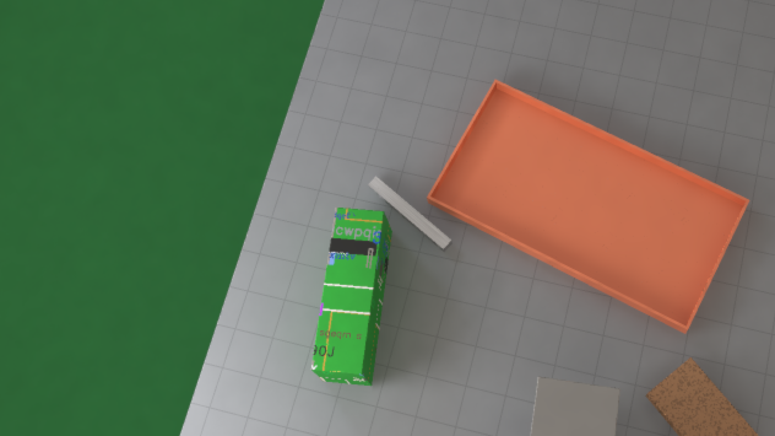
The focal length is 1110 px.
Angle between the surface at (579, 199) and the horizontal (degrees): 0
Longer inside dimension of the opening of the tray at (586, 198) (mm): 331
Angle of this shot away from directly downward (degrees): 19
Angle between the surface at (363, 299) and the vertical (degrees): 90
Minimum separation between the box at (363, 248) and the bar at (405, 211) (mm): 22
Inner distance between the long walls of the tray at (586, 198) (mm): 167
